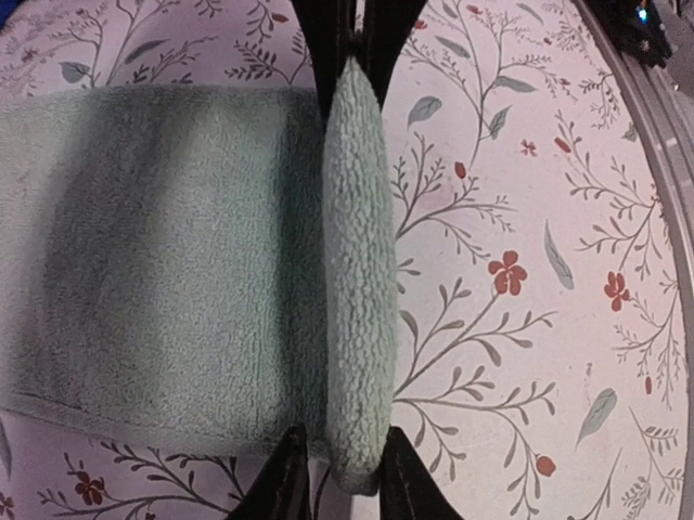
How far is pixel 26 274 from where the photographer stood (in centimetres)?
10.4

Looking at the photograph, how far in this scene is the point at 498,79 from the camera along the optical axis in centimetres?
17.7

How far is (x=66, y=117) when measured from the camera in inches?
5.08

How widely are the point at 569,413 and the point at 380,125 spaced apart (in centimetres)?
12.8

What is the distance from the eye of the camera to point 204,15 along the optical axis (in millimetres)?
173

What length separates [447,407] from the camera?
0.116m

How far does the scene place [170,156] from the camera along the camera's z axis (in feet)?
0.417

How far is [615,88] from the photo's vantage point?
0.198 m

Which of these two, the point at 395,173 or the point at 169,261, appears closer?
the point at 169,261

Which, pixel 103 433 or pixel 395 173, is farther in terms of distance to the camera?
pixel 395 173

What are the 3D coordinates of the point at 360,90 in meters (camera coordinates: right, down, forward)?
(0.005, -0.046, 0.096)

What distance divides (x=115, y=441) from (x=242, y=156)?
112mm

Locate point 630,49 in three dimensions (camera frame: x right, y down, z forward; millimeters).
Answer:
(254, -182, 224)

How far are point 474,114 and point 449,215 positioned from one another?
6.1 centimetres

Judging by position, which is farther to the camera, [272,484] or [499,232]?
[499,232]

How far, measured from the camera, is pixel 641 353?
130 mm

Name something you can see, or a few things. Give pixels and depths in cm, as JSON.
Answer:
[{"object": "small sage-green terry towel", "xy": [163, 249], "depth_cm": 11.5}]

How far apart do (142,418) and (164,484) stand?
0.025 meters
